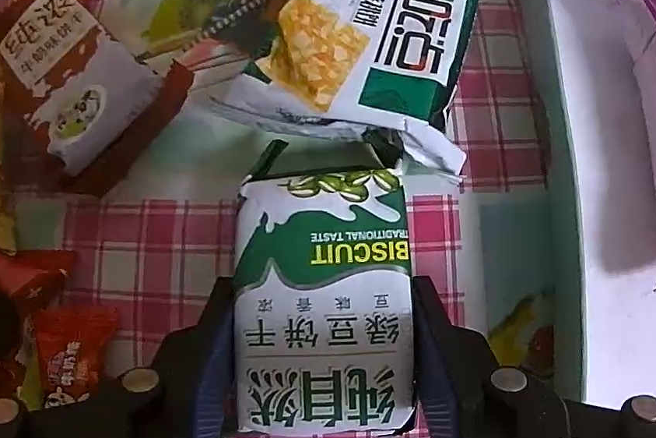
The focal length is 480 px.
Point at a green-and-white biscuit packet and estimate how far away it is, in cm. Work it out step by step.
Location: (324, 305)
Endpoints: (235, 304), (411, 300)
Apparent size = √((411 - 235)² + (304 - 300)²) = 176 px
True size ≈ 3.9 cm
Depth = focal length × true size / apparent size = 480 × 3.9 / 176 = 10.6 cm
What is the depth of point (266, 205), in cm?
10.8
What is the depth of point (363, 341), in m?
0.10
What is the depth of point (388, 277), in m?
0.10
